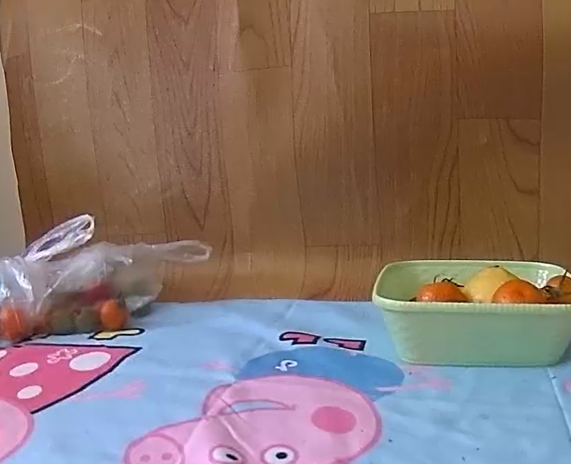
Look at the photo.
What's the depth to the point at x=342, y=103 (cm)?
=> 63.3
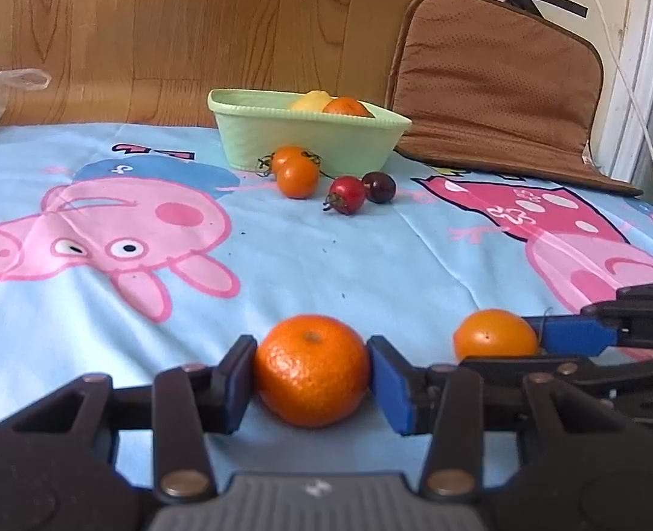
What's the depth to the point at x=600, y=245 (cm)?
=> 32.5
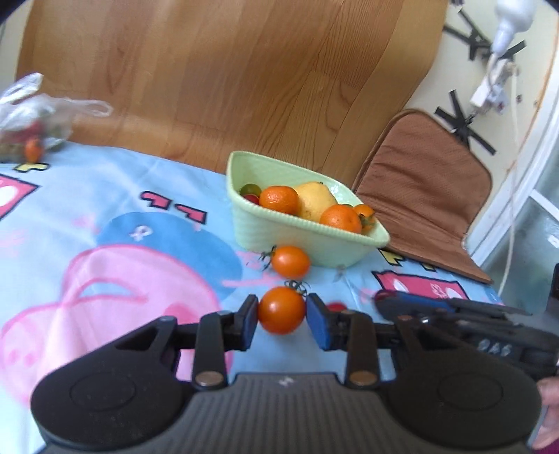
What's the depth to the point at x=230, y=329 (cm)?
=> 10.6
